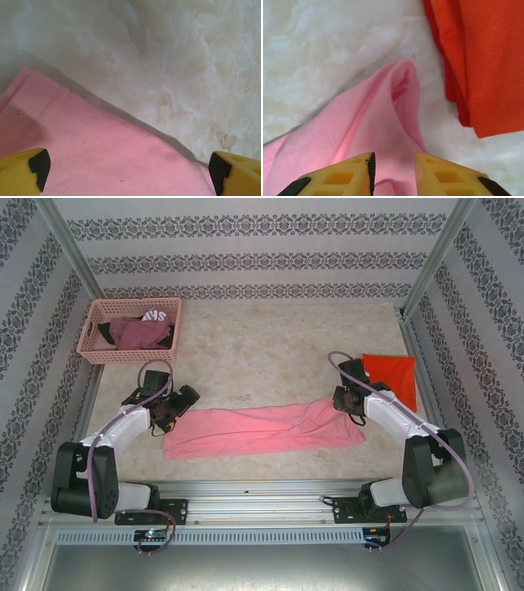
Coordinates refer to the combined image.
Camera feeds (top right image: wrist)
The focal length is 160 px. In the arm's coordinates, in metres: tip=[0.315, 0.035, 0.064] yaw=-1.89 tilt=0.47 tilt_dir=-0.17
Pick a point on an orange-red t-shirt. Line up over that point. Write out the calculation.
Orange-red t-shirt: pixel (483, 61)
Where the gripper would land: (397, 147)
Error right in the image ≈ 0.059 m
Error up in the image ≈ 0.061 m
Image right, in the arm's axes = (cos(yaw), sin(yaw)) = (cos(-1.89), sin(-1.89)) = (-0.314, -0.949)
Image up, in the arm's axes = (-sin(yaw), cos(yaw)) = (0.949, -0.314)
Move = error right · image right + error up · image up = 0.059 · (-0.314, -0.949) + 0.061 · (0.949, -0.314) = (0.039, -0.075) m
New position = tip + move = (0.315, 0.035) + (0.039, -0.075) = (0.354, -0.040) m
Length of the move = √(0.039² + (-0.075)²) = 0.085 m
Lined up already (within 0.02 m)? 0.085 ≥ 0.02, so no
